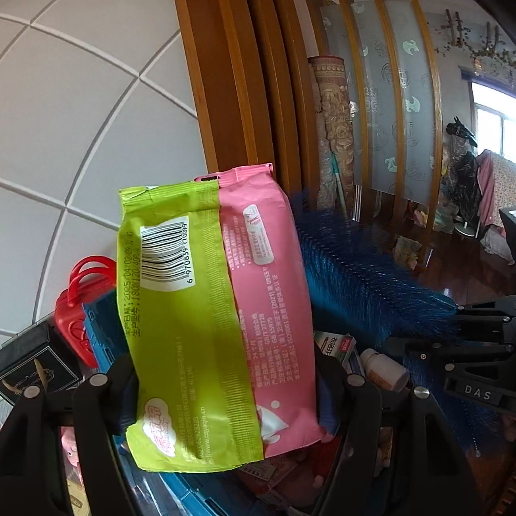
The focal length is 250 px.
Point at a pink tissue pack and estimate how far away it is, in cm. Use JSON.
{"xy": [261, 246], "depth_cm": 10.5}
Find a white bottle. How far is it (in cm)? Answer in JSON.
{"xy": [383, 370], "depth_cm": 32.5}
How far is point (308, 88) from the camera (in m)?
0.70
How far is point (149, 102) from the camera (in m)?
0.56
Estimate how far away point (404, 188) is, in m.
1.01
